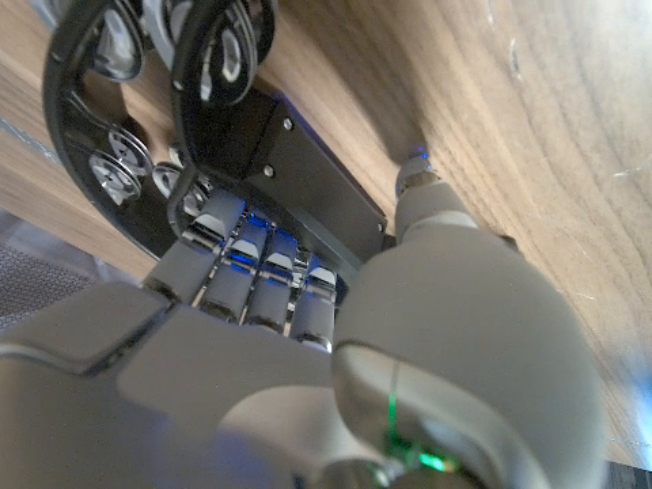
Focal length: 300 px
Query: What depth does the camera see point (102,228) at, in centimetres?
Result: 32.0 centimeters.
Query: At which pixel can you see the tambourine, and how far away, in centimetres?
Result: (143,110), 15.4 centimeters
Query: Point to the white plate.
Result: No white plate in this image.
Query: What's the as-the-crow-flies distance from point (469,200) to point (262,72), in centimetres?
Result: 10.9 centimeters.
